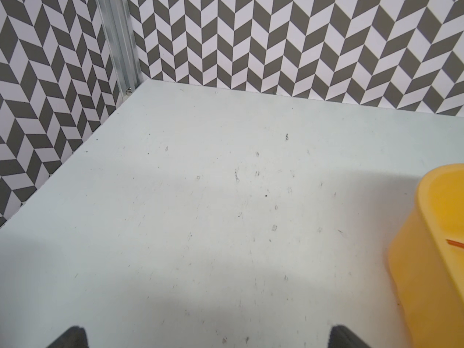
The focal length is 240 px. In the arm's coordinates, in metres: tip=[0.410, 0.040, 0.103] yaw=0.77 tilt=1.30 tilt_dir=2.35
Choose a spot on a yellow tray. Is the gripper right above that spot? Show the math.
Yellow tray: pixel (463, 294)
Spot straight below the gripper: below the image
Error right in the image: about 0.153 m
Error up in the image: about 0.034 m
Image right, in the arm's axes = (cos(yaw), sin(yaw)) = (cos(0.77), sin(0.77)) = (0.718, 0.696)
Image up, in the arm's axes = (-sin(yaw), cos(yaw)) = (-0.696, 0.718)
Move = error right * image right + error up * image up = 0.153 * (0.718, 0.696) + 0.034 * (-0.696, 0.718) = (0.086, 0.131) m
Target = tip + move = (0.410, 0.040) + (0.086, 0.131) = (0.496, 0.171) m
Distance to move = sqrt(0.086^2 + 0.131^2) = 0.157 m
Lined up (within 0.02 m)? 0.157 >= 0.02, so no
